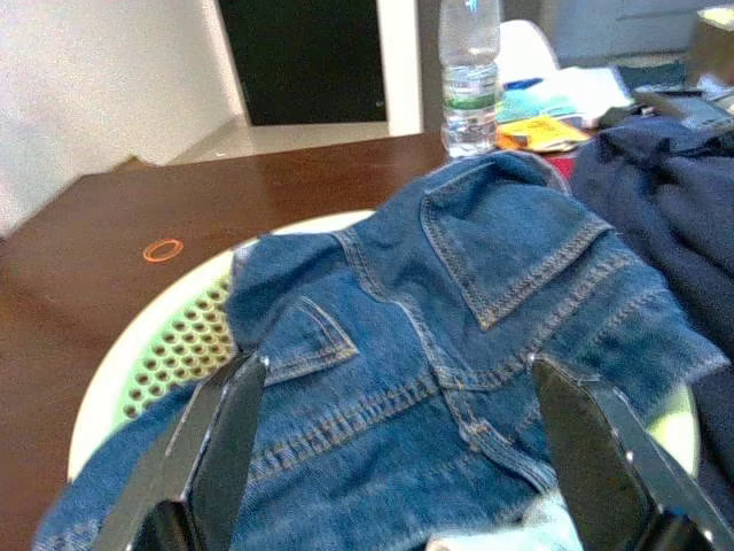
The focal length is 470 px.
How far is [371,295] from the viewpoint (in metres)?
0.308

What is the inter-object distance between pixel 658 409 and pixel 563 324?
6.5 cm

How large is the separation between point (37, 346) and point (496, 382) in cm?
45.3

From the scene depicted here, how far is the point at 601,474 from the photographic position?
8.2 cm

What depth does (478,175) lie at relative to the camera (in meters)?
0.337

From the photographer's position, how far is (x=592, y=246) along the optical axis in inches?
11.03

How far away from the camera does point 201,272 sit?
1.167 feet

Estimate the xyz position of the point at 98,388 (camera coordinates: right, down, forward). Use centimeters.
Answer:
(-15.5, 6.6, 26.2)

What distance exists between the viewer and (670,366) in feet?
0.667

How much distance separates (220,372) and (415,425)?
0.172 m

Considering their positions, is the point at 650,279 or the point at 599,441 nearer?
the point at 599,441

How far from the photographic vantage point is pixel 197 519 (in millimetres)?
70

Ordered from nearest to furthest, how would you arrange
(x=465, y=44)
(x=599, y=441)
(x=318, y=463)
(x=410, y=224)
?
(x=599, y=441) < (x=318, y=463) < (x=410, y=224) < (x=465, y=44)

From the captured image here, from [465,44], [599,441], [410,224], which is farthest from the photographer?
[465,44]

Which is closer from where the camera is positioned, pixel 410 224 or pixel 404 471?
pixel 404 471

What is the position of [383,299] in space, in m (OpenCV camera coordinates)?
(0.006, 0.018, 0.312)

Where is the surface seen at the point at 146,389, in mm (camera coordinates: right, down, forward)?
(-138, 72, 285)

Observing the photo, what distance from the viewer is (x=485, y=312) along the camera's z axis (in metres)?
0.297

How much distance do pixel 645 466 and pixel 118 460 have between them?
8.73 inches

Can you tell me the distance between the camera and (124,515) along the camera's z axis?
64mm

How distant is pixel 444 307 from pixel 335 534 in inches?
6.55

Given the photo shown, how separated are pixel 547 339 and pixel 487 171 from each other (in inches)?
5.33

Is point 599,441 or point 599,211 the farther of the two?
point 599,211
